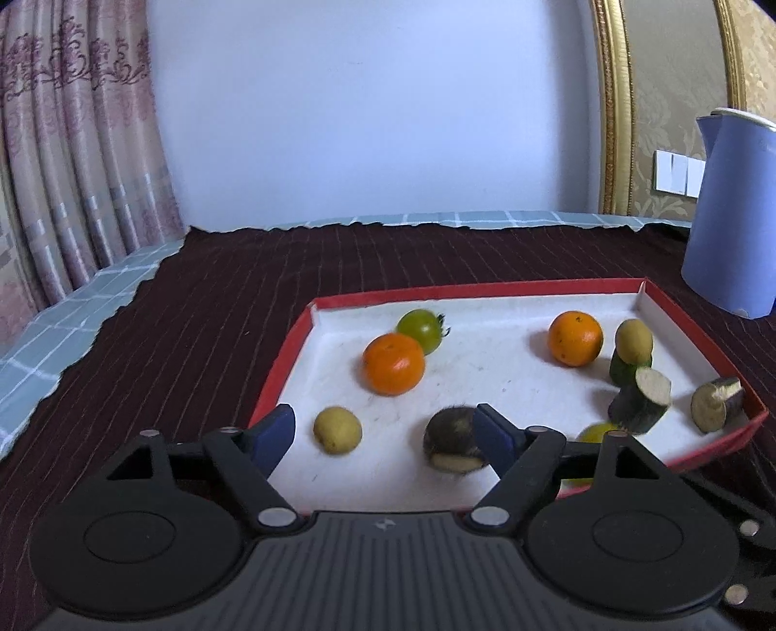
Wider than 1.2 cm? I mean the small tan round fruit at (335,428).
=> yes
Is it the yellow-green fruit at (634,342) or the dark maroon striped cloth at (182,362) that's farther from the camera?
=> the dark maroon striped cloth
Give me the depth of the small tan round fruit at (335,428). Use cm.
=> 20.0 cm
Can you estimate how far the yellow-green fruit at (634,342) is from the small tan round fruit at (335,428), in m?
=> 0.192 m
